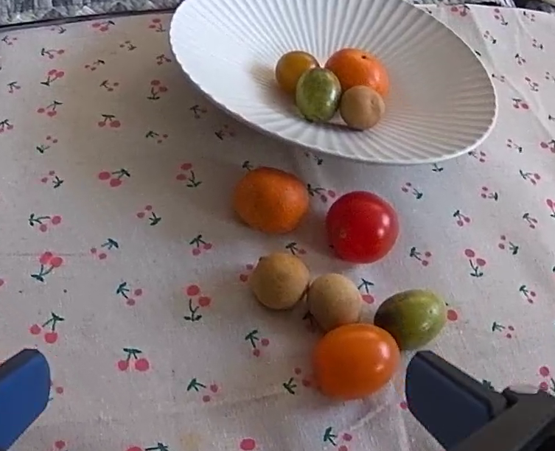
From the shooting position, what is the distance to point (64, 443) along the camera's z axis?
204mm

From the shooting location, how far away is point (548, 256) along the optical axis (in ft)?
1.001

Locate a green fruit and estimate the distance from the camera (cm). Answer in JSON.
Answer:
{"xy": [412, 317], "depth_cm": 24.3}

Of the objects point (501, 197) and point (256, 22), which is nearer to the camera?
point (501, 197)

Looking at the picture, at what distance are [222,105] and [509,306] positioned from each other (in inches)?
7.38

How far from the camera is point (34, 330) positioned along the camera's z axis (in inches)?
9.23

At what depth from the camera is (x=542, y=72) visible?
0.440 meters

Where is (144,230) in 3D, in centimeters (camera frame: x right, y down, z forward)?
(-6.9, 0.2, 28.1)

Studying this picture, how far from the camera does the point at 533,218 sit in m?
0.324

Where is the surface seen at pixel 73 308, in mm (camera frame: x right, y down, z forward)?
(-96, 40, 246)

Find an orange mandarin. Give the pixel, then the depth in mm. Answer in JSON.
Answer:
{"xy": [270, 199], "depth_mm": 271}

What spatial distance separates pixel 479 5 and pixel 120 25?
0.320 metres

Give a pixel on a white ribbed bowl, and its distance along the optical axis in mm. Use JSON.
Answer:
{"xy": [235, 55], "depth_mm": 350}

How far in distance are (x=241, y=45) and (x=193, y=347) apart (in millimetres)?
214

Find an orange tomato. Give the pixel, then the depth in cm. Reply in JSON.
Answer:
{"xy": [354, 359], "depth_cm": 22.5}

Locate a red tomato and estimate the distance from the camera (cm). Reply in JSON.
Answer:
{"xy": [362, 227], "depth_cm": 27.1}

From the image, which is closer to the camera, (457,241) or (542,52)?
(457,241)

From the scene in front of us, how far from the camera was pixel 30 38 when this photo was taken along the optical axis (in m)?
0.374

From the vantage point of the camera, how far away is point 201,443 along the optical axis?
0.705 ft

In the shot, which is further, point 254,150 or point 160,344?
point 254,150

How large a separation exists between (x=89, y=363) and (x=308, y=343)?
3.96 inches

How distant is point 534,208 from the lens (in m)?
0.330
